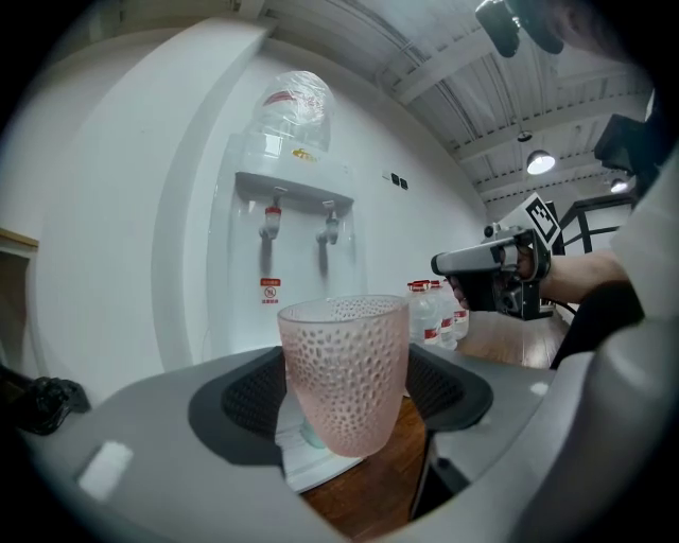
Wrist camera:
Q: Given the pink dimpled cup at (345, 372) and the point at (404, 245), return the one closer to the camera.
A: The pink dimpled cup at (345, 372).
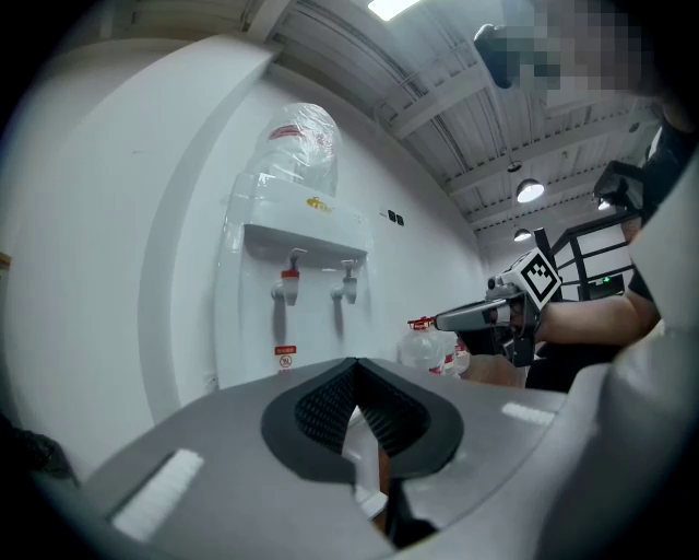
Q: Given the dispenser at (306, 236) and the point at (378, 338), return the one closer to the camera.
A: The dispenser at (306, 236).
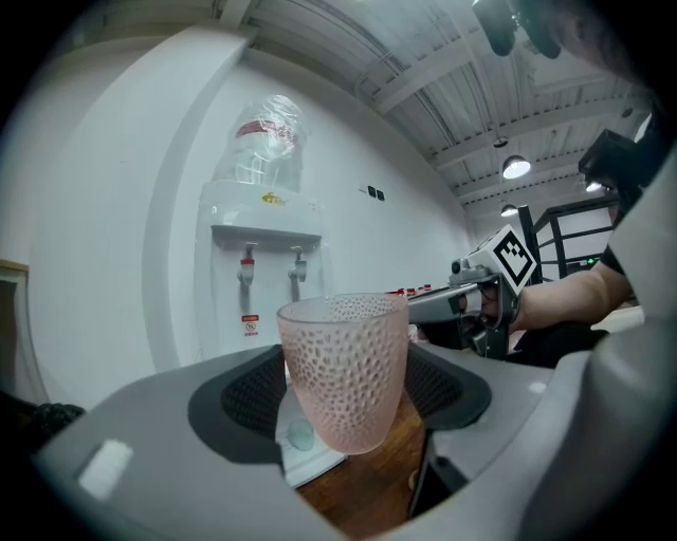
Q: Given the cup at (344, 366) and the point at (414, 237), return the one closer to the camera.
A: The cup at (344, 366).
